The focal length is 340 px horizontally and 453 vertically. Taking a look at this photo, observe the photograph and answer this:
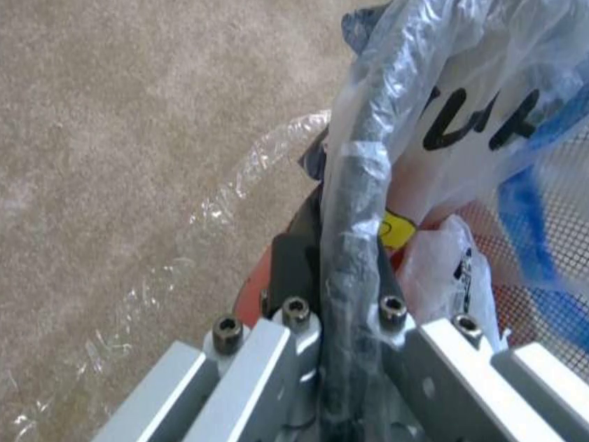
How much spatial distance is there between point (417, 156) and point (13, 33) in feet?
1.905

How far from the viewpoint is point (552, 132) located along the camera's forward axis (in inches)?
6.62

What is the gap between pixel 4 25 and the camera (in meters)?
0.475

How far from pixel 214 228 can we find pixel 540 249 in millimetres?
378

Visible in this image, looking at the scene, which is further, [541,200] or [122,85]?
[122,85]

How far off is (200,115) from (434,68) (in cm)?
47.0

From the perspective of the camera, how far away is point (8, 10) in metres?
0.485

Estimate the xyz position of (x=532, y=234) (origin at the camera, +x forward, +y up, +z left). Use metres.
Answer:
(0.203, -0.006, -0.141)

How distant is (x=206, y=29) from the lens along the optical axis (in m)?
0.604

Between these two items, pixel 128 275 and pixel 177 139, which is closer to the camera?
pixel 128 275

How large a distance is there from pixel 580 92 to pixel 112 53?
0.568m

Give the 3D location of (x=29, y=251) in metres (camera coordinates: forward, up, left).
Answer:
(0.387, -0.027, 0.307)

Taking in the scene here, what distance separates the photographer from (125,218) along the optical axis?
44.0 centimetres

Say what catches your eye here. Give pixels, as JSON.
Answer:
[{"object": "clear plastic bag", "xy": [459, 66]}]

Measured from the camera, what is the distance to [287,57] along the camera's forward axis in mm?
651

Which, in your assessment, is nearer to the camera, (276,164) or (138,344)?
(138,344)

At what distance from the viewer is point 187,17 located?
23.51 inches

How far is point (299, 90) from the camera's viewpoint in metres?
0.632
